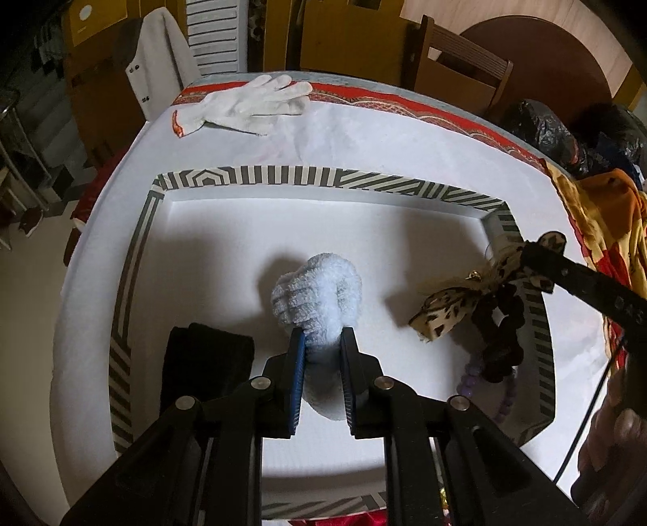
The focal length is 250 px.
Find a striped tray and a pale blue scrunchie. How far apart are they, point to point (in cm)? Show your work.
Striped tray: pixel (297, 176), depth ≈ 17.9 cm
Pale blue scrunchie: pixel (318, 298), depth ≈ 11.2 cm
Difference across the image ≈ 8.7 cm
Depth difference = 17.9 − 11.2 = 6.7 cm
Total distance = √(difference across the image² + depth difference²) = √(8.7² + 6.7²) = 11.0 cm
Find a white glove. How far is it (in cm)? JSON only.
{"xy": [250, 108], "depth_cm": 24.9}
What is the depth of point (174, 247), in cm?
16.9
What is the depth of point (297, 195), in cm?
19.7
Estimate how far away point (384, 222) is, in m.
0.21
